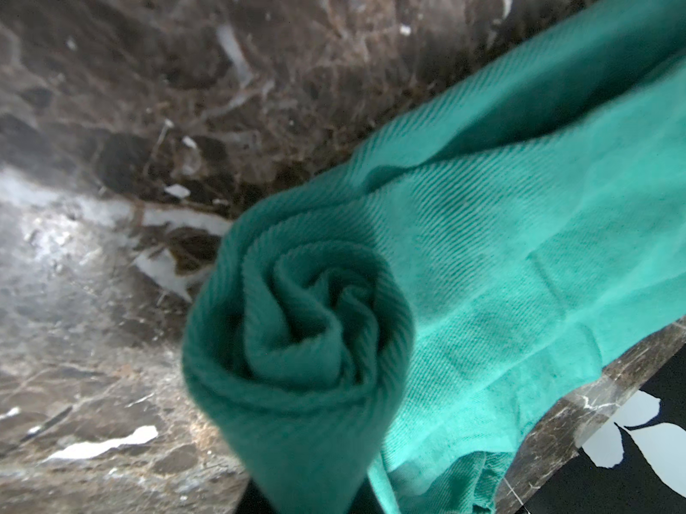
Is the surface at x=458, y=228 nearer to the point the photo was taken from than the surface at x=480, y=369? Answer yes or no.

yes

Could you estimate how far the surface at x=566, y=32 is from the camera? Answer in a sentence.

The depth is 3.3 inches.

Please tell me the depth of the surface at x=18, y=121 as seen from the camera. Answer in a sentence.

That's 2.0 inches.

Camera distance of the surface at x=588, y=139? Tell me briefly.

3.8 inches, roughly.

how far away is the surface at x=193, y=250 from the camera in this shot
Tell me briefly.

3.0 inches from the camera.

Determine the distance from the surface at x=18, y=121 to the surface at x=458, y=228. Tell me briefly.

~4.3 inches

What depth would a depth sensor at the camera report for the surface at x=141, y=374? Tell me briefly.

About 3.4 inches.

